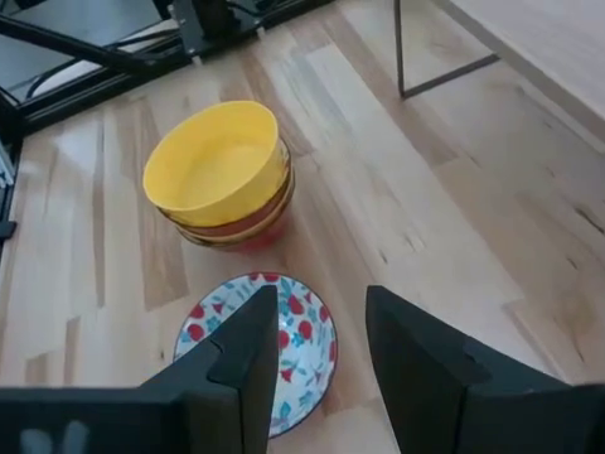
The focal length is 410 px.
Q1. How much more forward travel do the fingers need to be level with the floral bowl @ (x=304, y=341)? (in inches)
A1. 6.7 in.

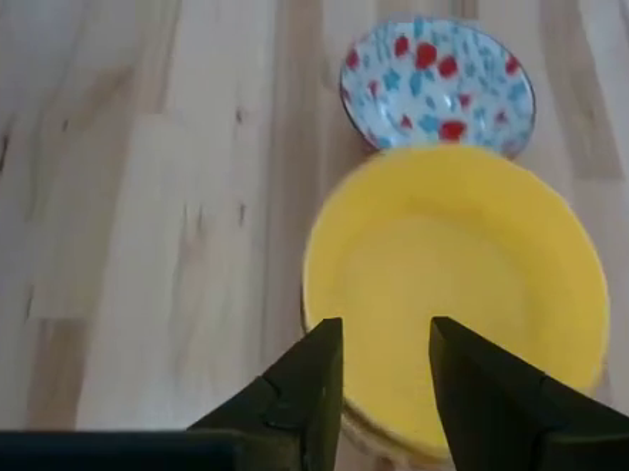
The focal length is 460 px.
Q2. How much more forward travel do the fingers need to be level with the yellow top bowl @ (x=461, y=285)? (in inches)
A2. 3.8 in.

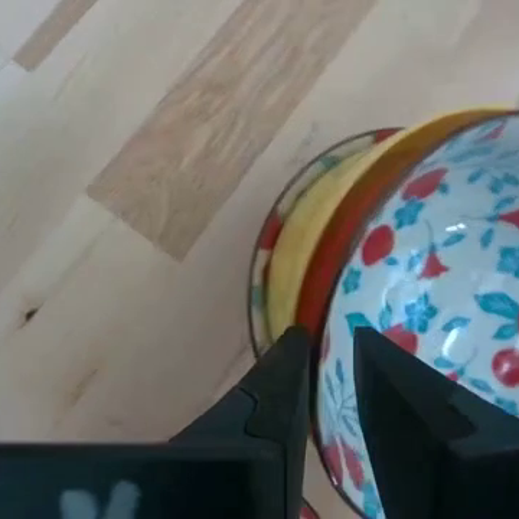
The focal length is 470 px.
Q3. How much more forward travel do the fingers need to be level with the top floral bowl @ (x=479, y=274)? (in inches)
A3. 2.5 in.

